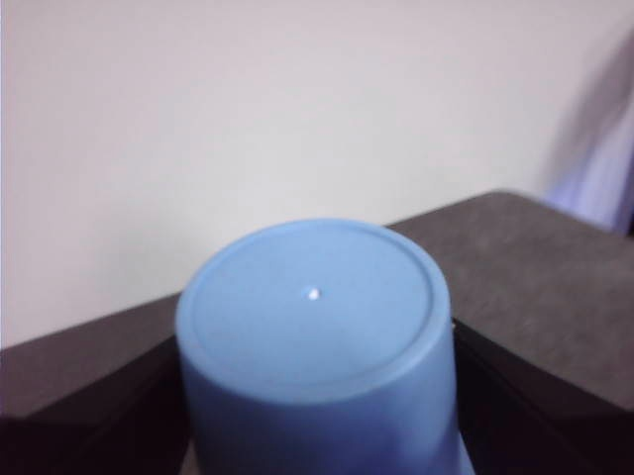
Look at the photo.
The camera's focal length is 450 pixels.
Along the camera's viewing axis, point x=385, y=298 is 4 inches out.
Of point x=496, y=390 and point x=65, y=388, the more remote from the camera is point x=65, y=388.
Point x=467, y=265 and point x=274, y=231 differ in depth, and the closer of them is point x=274, y=231.
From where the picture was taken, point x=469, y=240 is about 35 inches away.
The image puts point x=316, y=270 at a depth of 4 inches.
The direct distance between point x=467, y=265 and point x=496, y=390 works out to 29 inches.
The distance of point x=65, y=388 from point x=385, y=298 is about 25 inches.
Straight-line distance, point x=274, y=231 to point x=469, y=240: 32 inches.
